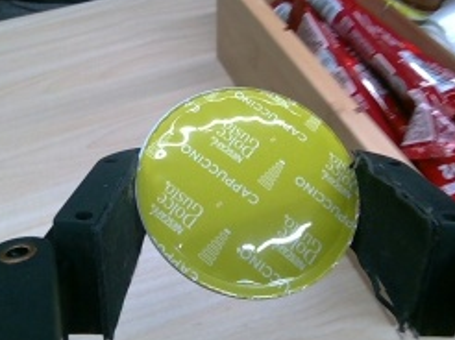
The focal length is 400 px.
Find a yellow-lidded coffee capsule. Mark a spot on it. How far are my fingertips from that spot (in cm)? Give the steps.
Where the fingertips would meet: pixel (248, 187), depth ≈ 11.4 cm
Yellow-lidded coffee capsule: pixel (248, 191), depth ≈ 8.1 cm
Ahead = object depth - fingertip depth = 8.1 - 11.4 = -3.3 cm
Right of the fingertips ≈ -0.3 cm
Down from the fingertips ≈ -0.1 cm
Straight-line distance = √(ahead² + right² + down²) = √((-3.3)² + (-0.3)² + (-0.1)²) = 3.3 cm
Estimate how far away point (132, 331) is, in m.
0.20
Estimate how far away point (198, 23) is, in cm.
36.2
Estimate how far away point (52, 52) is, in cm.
34.0
